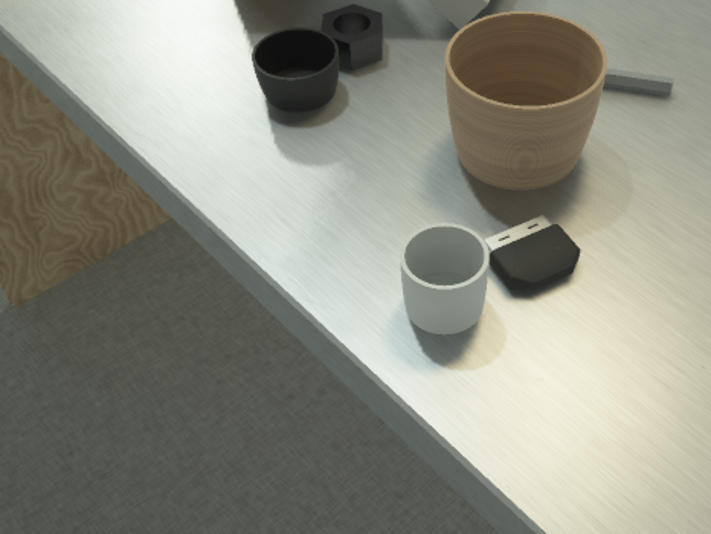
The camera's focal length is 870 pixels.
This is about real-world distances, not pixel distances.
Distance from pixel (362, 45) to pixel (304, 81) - 1.9 in
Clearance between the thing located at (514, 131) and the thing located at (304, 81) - 2.5 in
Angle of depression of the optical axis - 48°
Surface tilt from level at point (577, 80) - 84°
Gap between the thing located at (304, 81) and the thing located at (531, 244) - 5.0 in
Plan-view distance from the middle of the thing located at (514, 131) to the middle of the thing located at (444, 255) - 4.2 in
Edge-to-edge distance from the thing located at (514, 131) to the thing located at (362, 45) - 2.6 in
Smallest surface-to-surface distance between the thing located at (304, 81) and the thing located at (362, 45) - 0.2 in
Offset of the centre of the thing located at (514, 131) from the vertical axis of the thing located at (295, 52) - 4.8 in
